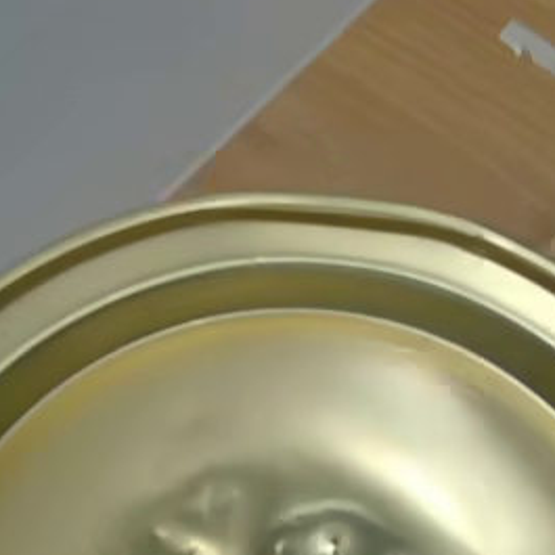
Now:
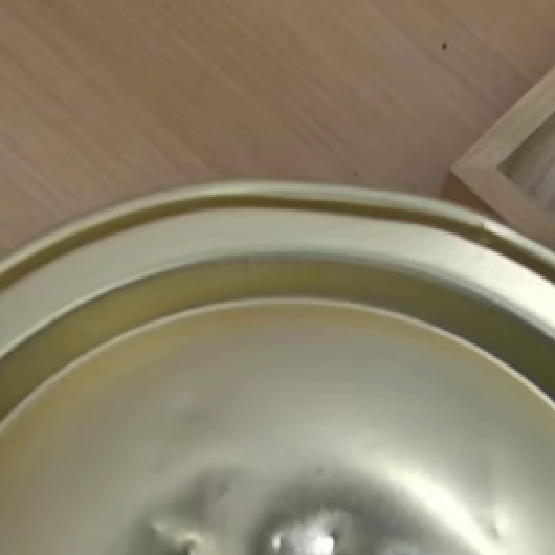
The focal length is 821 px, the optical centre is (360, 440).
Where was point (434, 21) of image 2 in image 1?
hidden
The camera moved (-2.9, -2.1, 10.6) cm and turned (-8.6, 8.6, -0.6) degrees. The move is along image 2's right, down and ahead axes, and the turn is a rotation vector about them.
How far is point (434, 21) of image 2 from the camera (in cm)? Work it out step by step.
In image 1: hidden, so can't triangulate
Depth by eye ~ 22.2 cm
